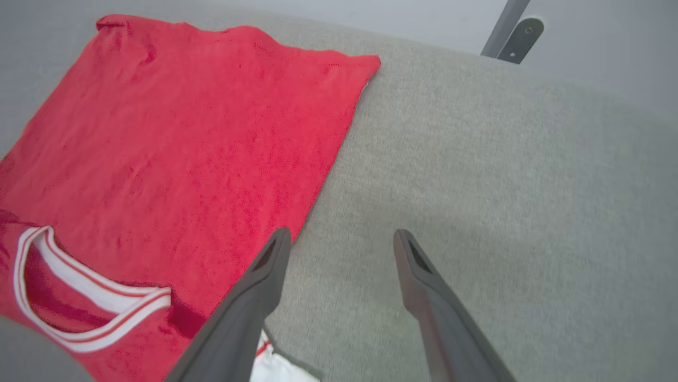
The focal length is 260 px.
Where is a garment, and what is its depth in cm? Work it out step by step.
Pixel: (168, 161)
Endpoints: (52, 339), (261, 31)
Span in the image = sqrt((261 - 52)**2 + (339 - 31)**2) = 372 px
Actual span ~ 35.0 cm
Distance = focal length * actual span / span in the image = 260 * 35.0 / 372 = 24.5 cm
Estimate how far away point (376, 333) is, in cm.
19.8
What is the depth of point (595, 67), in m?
0.48
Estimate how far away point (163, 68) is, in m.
0.28
